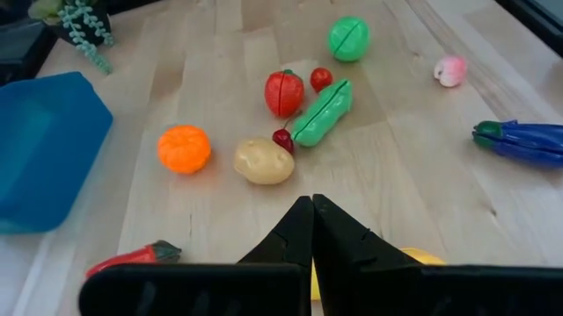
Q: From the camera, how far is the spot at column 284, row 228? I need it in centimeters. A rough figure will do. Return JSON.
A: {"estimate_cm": 8}
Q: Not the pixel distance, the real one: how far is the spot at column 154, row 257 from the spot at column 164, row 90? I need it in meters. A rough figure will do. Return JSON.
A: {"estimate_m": 0.25}
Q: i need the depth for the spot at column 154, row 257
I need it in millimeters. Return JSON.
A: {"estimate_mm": 226}
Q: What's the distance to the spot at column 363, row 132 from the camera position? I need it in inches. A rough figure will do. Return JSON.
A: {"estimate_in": 11}
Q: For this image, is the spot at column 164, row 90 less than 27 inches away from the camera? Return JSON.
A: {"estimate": true}
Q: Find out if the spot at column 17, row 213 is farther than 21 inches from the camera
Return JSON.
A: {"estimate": false}
